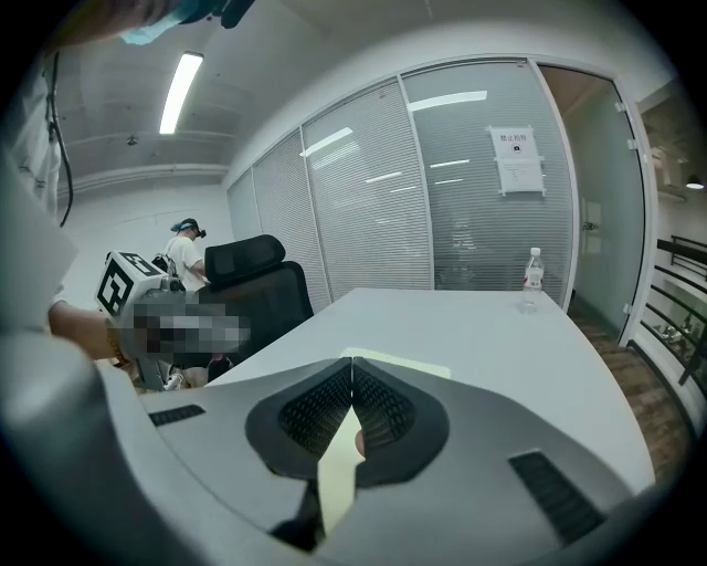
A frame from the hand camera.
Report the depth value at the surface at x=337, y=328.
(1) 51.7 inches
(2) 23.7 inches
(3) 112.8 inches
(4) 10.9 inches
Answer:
(2)
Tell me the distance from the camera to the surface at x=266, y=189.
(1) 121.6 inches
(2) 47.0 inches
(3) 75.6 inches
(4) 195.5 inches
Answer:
(3)
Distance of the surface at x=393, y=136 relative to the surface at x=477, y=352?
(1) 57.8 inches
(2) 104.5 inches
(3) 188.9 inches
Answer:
(1)
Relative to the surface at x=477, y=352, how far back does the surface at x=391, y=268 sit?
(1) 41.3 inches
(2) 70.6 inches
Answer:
(1)
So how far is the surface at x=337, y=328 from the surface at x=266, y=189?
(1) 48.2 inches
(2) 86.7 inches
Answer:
(2)
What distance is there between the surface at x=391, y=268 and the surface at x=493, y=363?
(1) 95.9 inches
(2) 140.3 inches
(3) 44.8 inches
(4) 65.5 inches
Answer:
(3)
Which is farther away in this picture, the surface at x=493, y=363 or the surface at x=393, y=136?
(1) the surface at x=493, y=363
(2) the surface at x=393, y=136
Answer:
(2)
